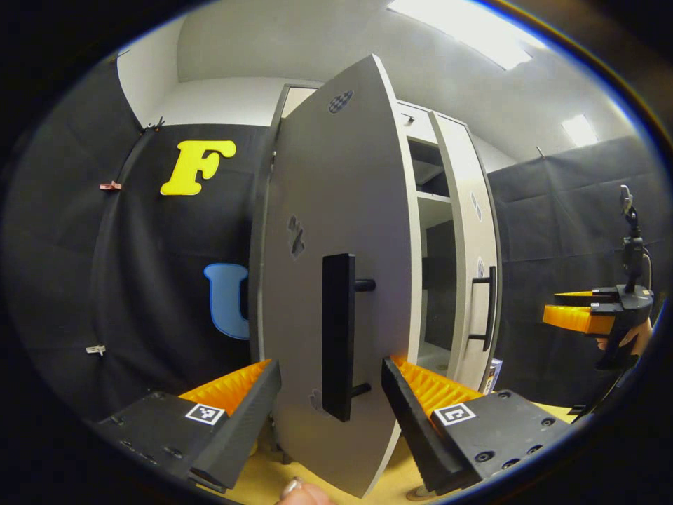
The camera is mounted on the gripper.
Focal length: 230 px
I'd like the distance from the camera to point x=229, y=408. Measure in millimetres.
74 millimetres

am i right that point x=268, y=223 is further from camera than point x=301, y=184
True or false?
true

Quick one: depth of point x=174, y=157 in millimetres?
663 millimetres

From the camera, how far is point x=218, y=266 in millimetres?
709 millimetres

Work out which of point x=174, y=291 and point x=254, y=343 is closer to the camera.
point x=254, y=343

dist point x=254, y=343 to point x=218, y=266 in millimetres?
502 millimetres

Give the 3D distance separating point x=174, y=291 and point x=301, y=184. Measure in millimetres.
677 millimetres

